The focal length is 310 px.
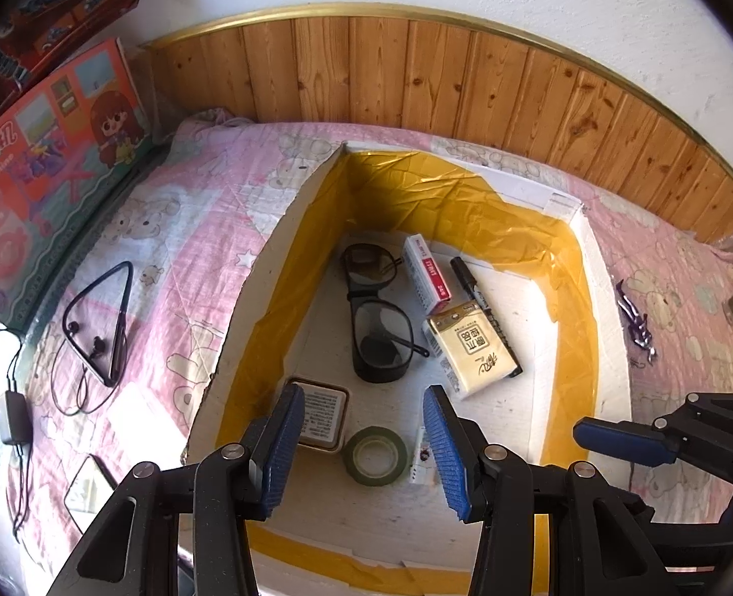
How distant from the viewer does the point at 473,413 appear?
24.0 centimetres

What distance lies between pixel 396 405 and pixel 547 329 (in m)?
0.161

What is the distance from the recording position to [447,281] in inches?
12.25

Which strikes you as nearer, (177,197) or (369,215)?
(369,215)

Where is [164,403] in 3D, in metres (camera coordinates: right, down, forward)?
(-0.184, 0.094, 0.230)

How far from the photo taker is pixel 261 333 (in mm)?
187

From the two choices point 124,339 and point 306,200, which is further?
point 124,339

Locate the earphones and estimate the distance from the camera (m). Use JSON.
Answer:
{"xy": [98, 320], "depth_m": 0.273}

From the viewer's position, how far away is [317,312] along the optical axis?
278 mm

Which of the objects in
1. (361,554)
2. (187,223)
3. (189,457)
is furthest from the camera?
(187,223)

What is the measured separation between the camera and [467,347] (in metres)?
0.245

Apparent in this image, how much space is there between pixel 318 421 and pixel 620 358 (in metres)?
0.198

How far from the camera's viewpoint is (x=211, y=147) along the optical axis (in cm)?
45.4

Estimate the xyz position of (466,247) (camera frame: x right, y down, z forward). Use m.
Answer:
(0.104, -0.052, 0.310)

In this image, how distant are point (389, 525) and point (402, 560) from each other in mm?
33

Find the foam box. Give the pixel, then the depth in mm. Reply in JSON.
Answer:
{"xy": [608, 301], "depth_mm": 168}

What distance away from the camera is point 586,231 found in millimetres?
208

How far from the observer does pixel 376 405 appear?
0.795 ft

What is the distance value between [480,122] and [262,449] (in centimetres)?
54.4
